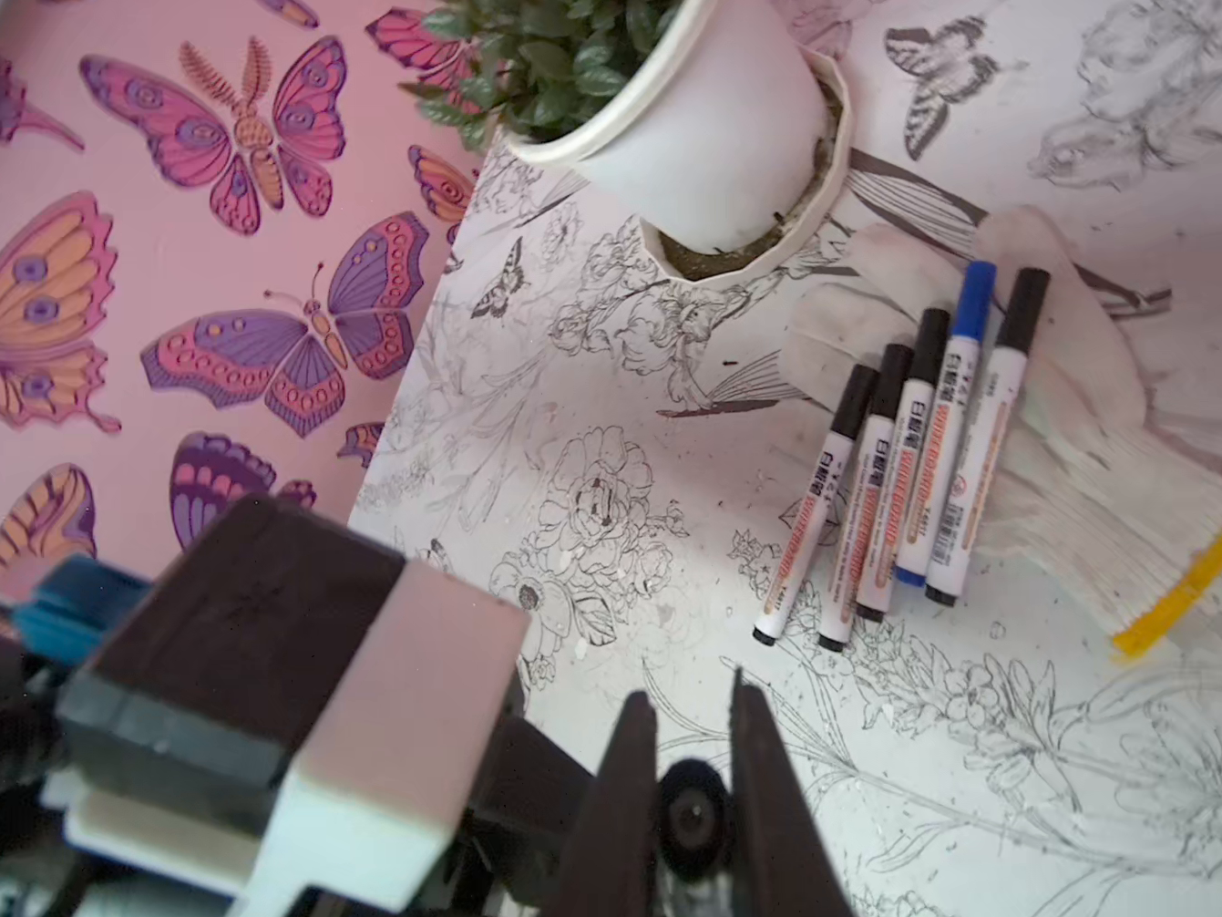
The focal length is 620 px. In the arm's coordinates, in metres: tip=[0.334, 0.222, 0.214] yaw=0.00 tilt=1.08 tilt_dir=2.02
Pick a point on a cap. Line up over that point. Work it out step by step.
Cap: at (692, 810)
Spot straight below the gripper: (1023, 717)
Offset right in the image ≈ 0.006 m (as if seen from straight overhead; perspective puts the point's pixel left of the landing spot)
Offset up in the image ≈ -0.008 m
Image right, in the arm's axes = (cos(yaw), sin(yaw)) = (cos(0.00), sin(0.00)) = (1.000, 0.000)
Image up, in the arm's axes = (-sin(yaw), cos(yaw)) = (0.000, 1.000)
Move = offset right × image right + offset up × image up = 0.006 × (1.000, 0.000) + (-0.008) × (0.000, 1.000) = (0.006, -0.008) m
New position = tip + move = (0.334, 0.222) + (0.006, -0.008) = (0.340, 0.214) m
Distance to move = √(0.006² + (-0.008)²) = 0.010 m
Lined up already (within 0.02 m)? 0.010 < 0.02, so yes
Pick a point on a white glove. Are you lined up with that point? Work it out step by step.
White glove: at (1138, 488)
Spot straight below the gripper: (1023, 717)
Offset right in the image ≈ 0.057 m
Offset up in the image ≈ 0.072 m
Image right, in the arm's axes = (cos(yaw), sin(yaw)) = (cos(0.00), sin(0.00)) = (1.000, 0.000)
Image up, in the arm's axes = (-sin(yaw), cos(yaw)) = (0.000, 1.000)
Move = offset right × image right + offset up × image up = 0.057 × (1.000, 0.000) + 0.072 × (0.000, 1.000) = (0.057, 0.072) m
New position = tip + move = (0.334, 0.222) + (0.057, 0.072) = (0.391, 0.294) m
Distance to move = √(0.057² + 0.072²) = 0.092 m
Lined up (within 0.02 m)? 0.092 ≥ 0.02, so no
